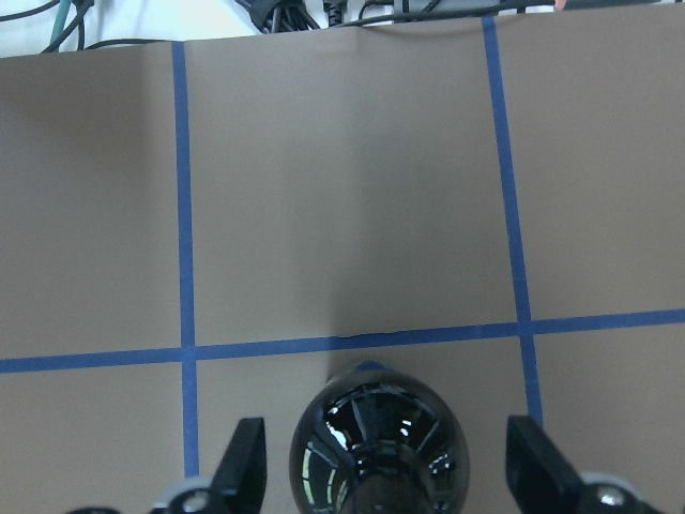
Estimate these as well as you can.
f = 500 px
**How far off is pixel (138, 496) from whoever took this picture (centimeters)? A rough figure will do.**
34

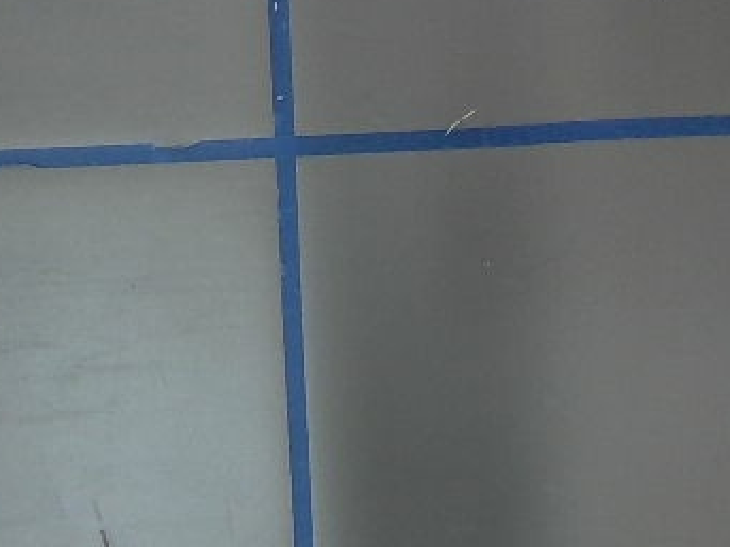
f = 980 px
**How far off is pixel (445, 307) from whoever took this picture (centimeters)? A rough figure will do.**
50

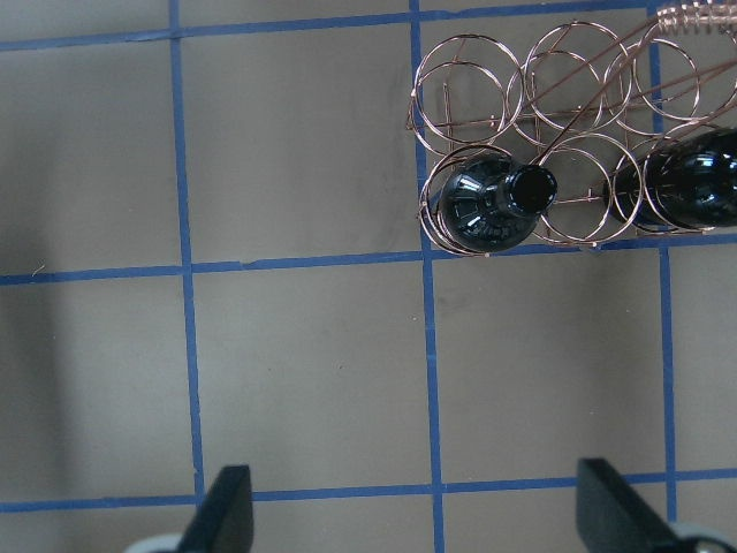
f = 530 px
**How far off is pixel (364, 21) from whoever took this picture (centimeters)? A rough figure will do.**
54

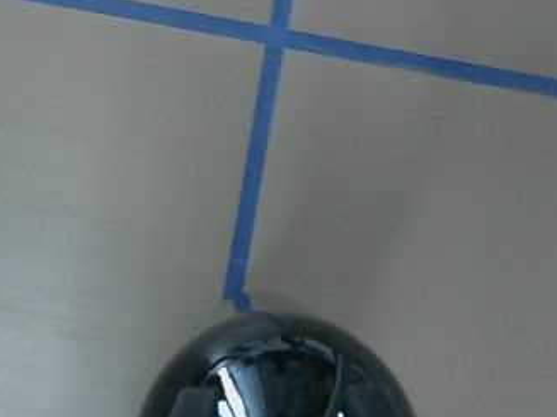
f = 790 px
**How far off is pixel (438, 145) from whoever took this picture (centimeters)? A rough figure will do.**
41

